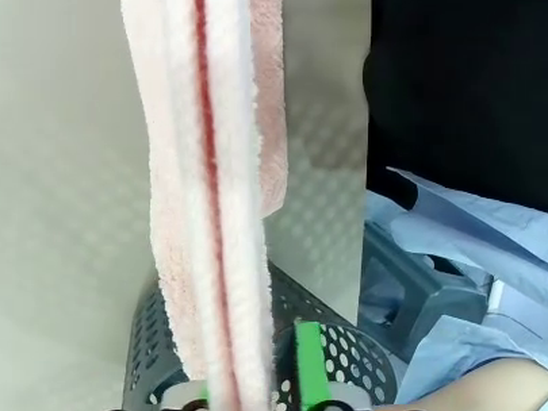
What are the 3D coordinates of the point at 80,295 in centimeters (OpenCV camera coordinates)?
(-20.5, 9.5, 48.6)

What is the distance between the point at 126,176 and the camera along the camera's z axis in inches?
18.37

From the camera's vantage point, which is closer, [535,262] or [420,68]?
[535,262]

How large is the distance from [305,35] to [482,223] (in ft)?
0.833

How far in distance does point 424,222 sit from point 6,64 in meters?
0.439

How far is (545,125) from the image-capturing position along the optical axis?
1.146ft

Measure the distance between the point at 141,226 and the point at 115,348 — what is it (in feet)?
0.490

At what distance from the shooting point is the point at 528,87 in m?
0.356

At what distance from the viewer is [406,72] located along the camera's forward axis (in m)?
0.467

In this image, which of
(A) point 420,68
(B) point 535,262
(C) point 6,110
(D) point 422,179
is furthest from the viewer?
(D) point 422,179

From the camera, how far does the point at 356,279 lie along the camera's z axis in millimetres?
590

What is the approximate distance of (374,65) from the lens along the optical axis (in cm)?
50.4

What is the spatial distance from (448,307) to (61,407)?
1.101 meters

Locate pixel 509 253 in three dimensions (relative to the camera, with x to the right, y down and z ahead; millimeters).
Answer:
(206, 41, 394)

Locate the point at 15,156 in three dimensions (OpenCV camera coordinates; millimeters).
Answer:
(-248, -49, 425)

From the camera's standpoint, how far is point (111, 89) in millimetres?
438

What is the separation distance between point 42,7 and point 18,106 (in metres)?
0.096

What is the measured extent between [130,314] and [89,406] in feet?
0.461

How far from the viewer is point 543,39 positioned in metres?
0.334

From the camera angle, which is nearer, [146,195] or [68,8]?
[68,8]

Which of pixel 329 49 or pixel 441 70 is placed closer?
pixel 441 70

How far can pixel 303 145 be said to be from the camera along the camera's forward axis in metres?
0.516

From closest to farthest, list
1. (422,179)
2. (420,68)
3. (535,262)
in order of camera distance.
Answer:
(535,262) < (420,68) < (422,179)
